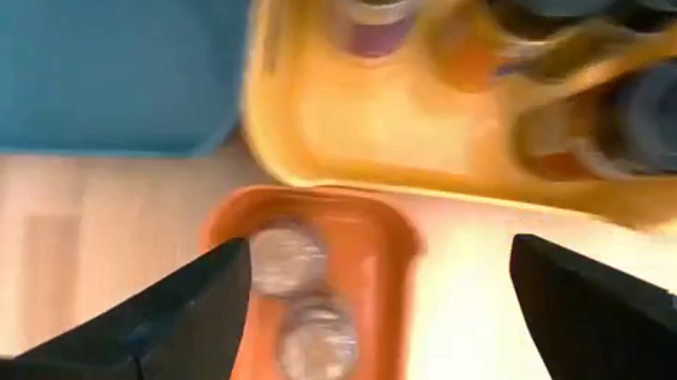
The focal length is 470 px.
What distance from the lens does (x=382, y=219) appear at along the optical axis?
253 millimetres

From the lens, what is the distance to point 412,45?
27.2cm

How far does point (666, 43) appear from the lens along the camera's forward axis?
0.230 metres

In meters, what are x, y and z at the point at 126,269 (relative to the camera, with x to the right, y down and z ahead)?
(-0.125, 0.047, 0.275)

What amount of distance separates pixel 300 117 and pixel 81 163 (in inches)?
5.29

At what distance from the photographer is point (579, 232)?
0.275 m

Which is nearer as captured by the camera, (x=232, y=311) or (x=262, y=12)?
(x=232, y=311)

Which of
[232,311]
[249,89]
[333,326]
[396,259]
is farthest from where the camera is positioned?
[396,259]

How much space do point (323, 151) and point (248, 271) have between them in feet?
0.566

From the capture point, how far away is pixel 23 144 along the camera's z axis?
0.883 ft

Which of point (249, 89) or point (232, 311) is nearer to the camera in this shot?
point (232, 311)

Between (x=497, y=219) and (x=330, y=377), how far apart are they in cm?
13.3

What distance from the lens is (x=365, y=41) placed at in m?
0.225

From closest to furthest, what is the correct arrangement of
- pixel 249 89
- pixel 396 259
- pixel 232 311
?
pixel 232 311 → pixel 249 89 → pixel 396 259

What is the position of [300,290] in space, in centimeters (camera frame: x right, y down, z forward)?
(-1.8, 4.6, 21.9)

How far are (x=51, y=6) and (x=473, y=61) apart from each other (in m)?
0.247

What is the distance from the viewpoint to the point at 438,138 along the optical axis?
27.3 centimetres

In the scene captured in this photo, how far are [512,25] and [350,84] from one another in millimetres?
112

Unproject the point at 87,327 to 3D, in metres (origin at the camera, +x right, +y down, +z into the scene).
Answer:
(-0.035, 0.019, 0.065)

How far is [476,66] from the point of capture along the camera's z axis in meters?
0.230

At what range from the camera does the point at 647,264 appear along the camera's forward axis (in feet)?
0.901

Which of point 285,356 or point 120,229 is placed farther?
point 120,229

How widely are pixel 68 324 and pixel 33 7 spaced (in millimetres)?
190
